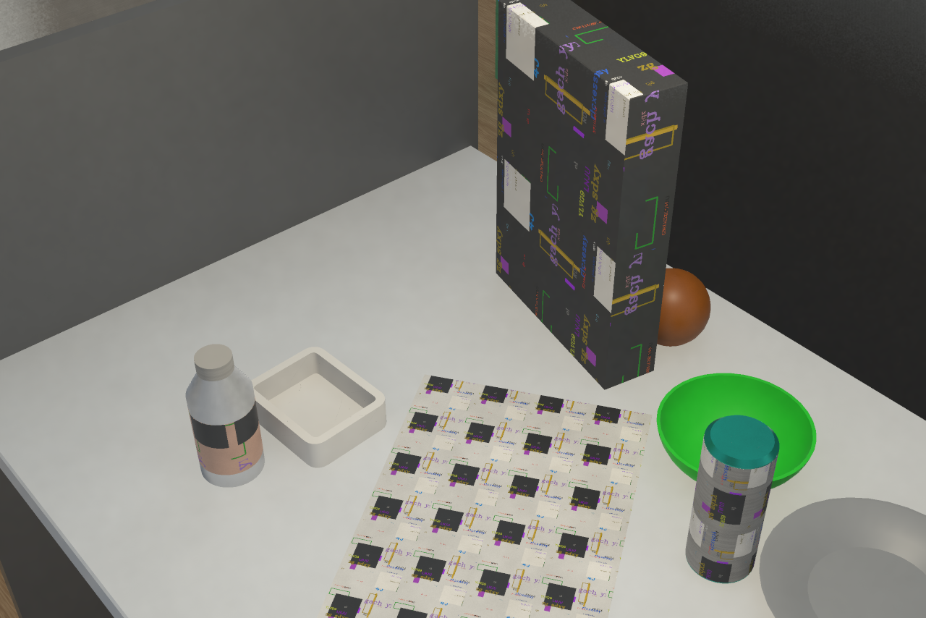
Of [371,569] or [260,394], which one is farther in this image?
[260,394]

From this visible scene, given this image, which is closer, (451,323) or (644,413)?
(644,413)

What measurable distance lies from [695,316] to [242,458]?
421 mm

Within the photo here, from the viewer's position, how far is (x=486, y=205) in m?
1.330

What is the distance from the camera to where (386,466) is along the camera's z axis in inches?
40.43

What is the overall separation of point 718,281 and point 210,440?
723 mm

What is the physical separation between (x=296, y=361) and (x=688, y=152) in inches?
22.56

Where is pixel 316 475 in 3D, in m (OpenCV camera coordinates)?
(-0.123, 0.140, 1.020)

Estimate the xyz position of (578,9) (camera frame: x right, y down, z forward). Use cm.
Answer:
(9.8, -25.5, 103.2)

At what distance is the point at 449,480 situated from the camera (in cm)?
101.4

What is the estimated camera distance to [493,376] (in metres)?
1.114

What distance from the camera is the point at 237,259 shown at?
125.8cm

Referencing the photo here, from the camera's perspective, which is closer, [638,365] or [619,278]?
[619,278]

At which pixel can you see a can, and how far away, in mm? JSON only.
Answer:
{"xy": [731, 498], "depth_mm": 865}

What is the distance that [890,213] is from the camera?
1.227 metres

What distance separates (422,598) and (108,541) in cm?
25.9

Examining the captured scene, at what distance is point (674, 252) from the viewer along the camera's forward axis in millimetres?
1507

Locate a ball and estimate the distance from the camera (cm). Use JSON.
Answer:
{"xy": [682, 308], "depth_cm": 109.6}

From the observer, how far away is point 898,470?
3.340ft
